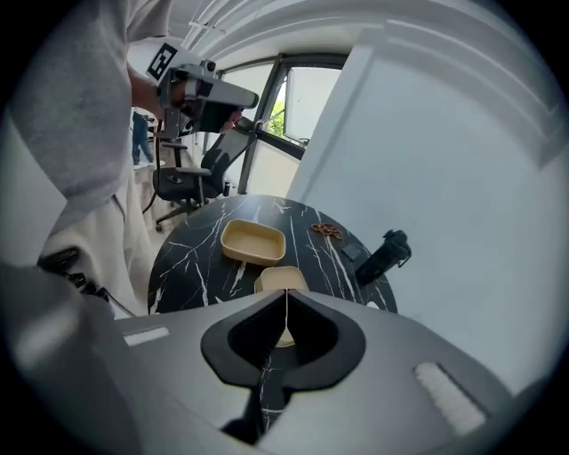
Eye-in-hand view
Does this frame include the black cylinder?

yes

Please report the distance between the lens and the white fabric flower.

no white fabric flower visible

